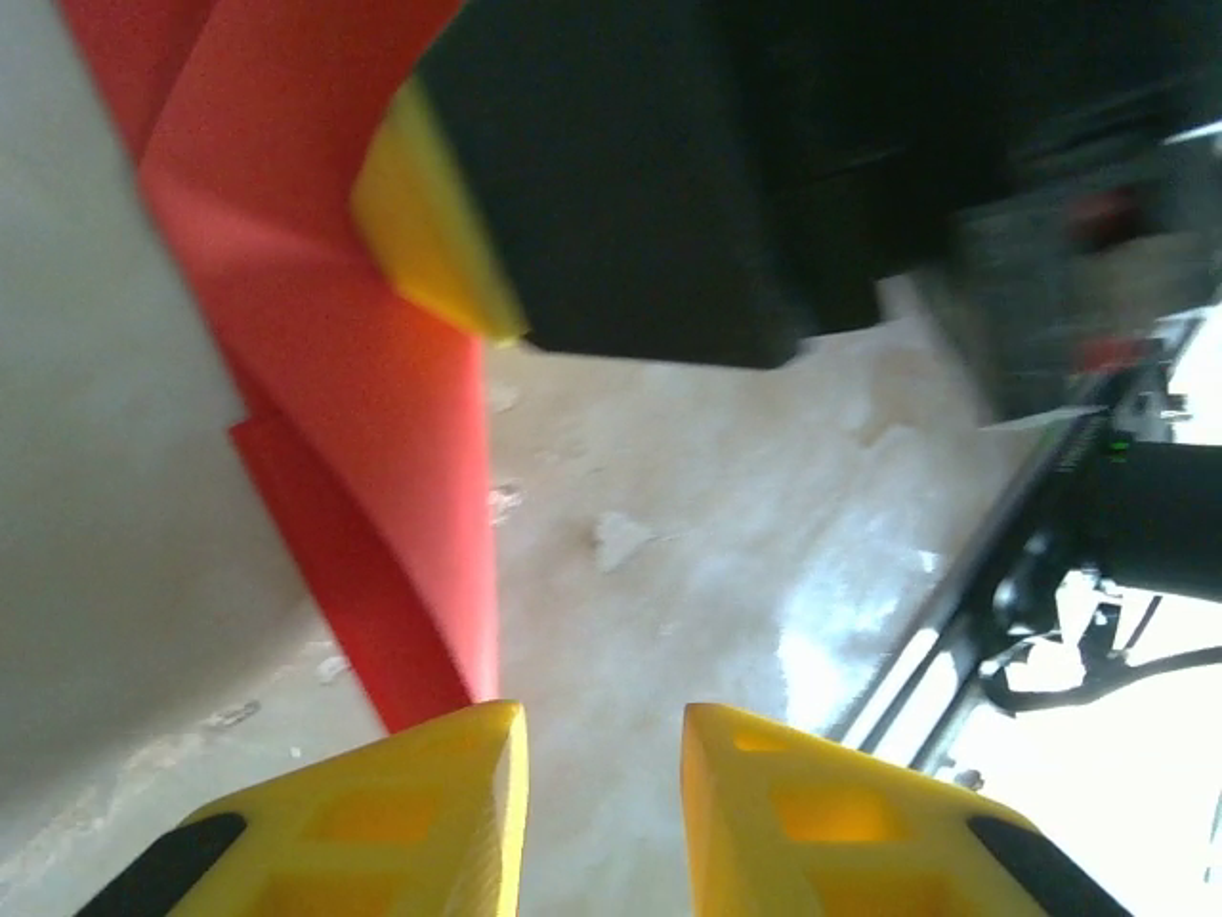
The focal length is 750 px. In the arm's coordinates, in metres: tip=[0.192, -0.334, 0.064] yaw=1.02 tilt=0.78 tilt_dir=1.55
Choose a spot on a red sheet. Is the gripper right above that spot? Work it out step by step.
Red sheet: pixel (249, 104)
Where the gripper would land: (420, 641)
Offset right in the image: about -0.025 m
Offset up in the image: about 0.085 m
Image right, in the arm's axes = (cos(yaw), sin(yaw)) = (cos(1.02), sin(1.02)) = (0.523, 0.852)
Image up, in the arm's axes = (-sin(yaw), cos(yaw)) = (-0.852, 0.523)
Move = offset right * image right + offset up * image up = -0.025 * (0.523, 0.852) + 0.085 * (-0.852, 0.523) = (-0.085, 0.023) m
New position = tip + move = (0.192, -0.334) + (-0.085, 0.023) = (0.107, -0.311) m
Distance to move = sqrt((-0.085)^2 + 0.023^2) = 0.088 m
Lined up (within 0.02 m)? 0.088 >= 0.02, so no
